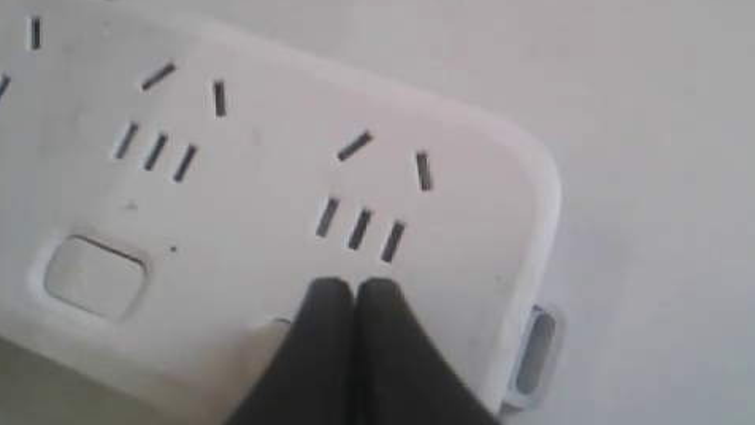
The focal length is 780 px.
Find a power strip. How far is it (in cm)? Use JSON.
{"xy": [110, 184], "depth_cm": 13.0}
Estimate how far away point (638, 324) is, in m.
0.149
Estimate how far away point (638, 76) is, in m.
0.167
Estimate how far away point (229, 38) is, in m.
0.139
